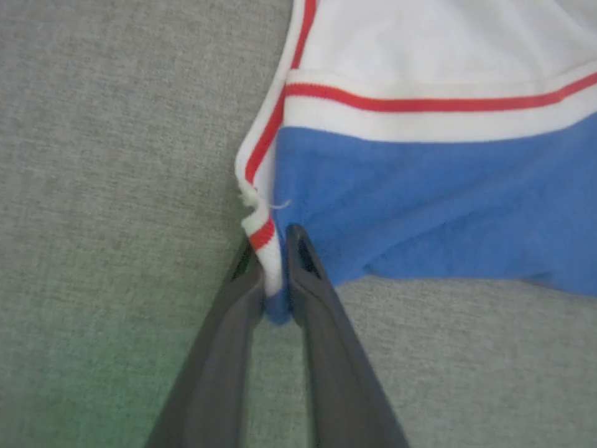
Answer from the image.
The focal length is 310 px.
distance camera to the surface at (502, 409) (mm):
114
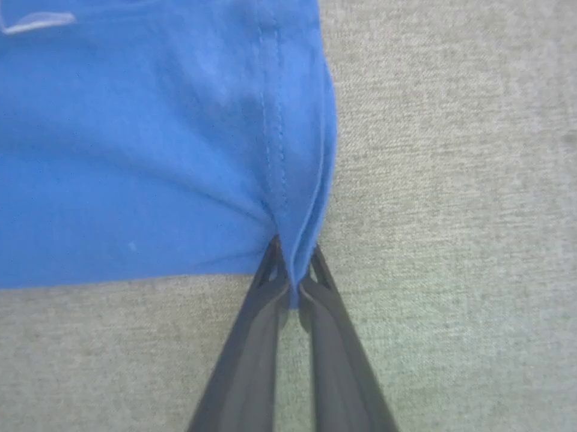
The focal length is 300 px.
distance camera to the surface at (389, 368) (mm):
100
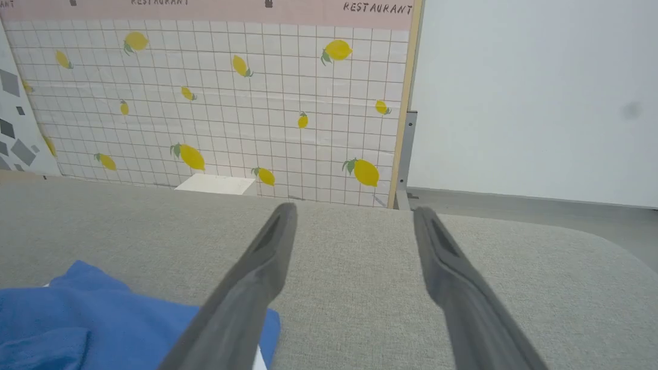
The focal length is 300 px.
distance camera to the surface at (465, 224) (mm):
400
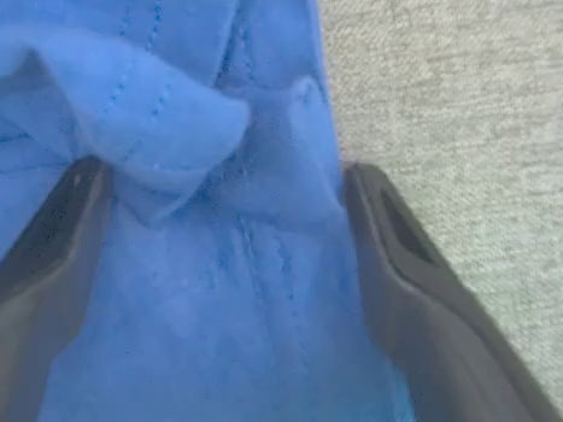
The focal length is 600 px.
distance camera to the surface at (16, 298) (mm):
74
